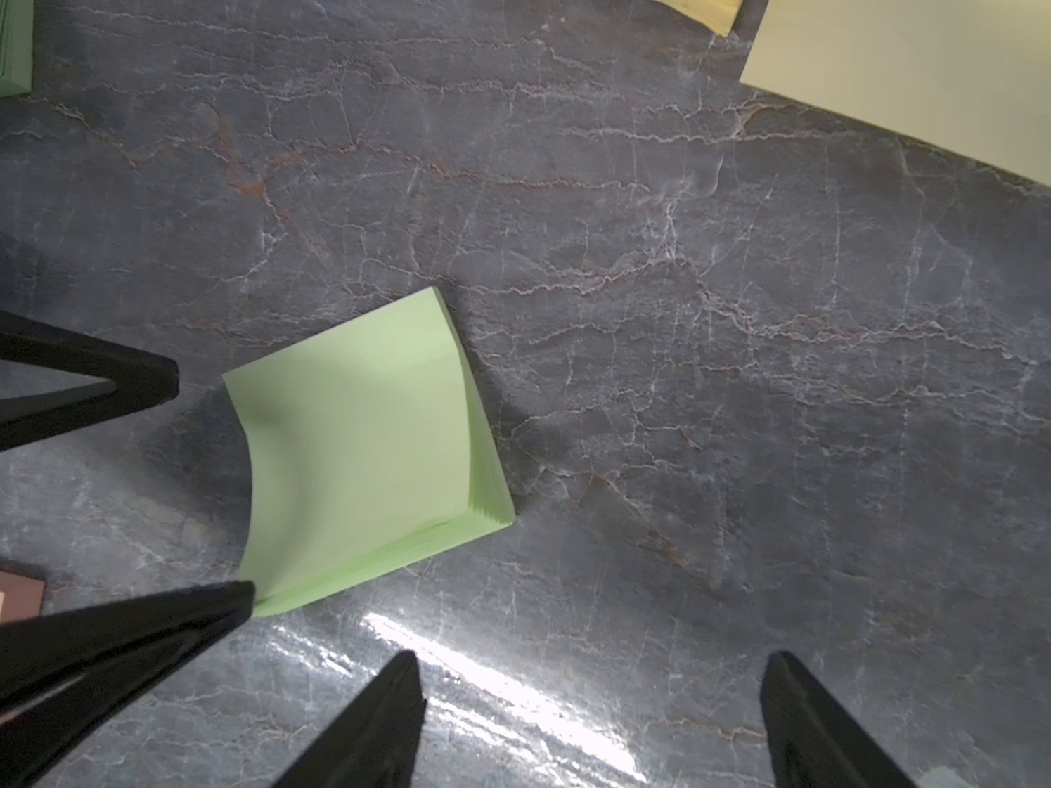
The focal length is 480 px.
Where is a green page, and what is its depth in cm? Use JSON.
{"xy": [377, 467], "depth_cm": 14.9}
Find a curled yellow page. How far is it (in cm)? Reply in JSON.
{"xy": [967, 74], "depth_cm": 15.2}
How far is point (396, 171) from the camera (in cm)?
17.1
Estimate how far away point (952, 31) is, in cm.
15.5
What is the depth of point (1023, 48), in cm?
15.2
